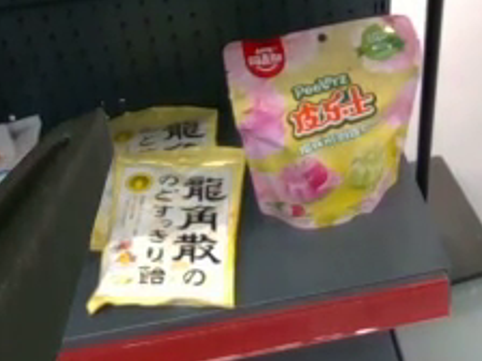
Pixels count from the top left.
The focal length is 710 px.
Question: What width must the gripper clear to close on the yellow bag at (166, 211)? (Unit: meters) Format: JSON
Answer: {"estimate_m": 0.117}

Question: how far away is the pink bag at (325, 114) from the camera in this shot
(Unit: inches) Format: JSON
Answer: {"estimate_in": 24.8}

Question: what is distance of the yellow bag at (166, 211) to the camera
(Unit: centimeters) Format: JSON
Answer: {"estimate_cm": 69.3}

